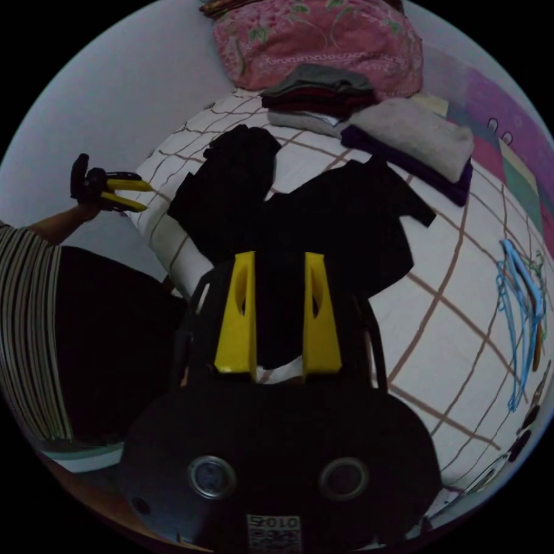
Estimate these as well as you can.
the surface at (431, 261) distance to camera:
25.2 cm
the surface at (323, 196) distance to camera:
33.6 cm
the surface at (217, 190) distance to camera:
41.1 cm
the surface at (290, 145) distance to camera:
42.9 cm
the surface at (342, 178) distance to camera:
33.1 cm
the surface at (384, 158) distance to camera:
33.4 cm
